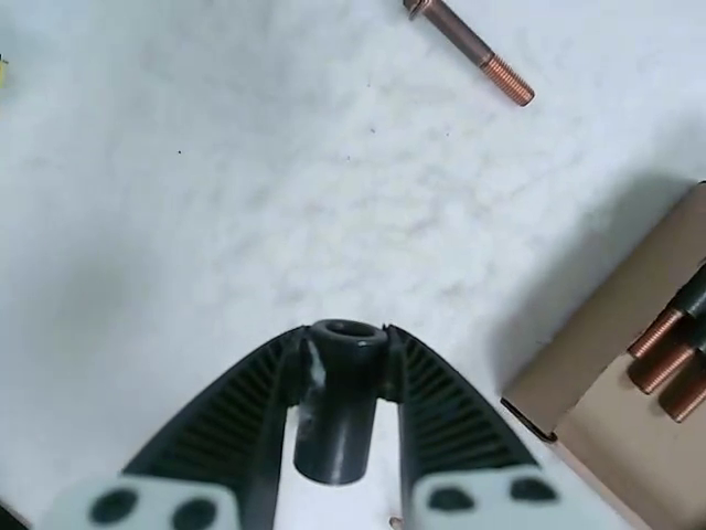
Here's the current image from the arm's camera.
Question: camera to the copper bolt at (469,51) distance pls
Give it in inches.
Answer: 8.6 inches.

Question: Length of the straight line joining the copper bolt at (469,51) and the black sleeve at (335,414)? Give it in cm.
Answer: 17.2 centimeters.

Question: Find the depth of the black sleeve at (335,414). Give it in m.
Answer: 0.120 meters.

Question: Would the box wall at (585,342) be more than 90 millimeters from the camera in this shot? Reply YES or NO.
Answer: YES.

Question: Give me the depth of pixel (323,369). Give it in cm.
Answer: 12.0 centimeters.

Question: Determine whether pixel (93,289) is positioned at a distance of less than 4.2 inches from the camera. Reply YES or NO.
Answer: NO.

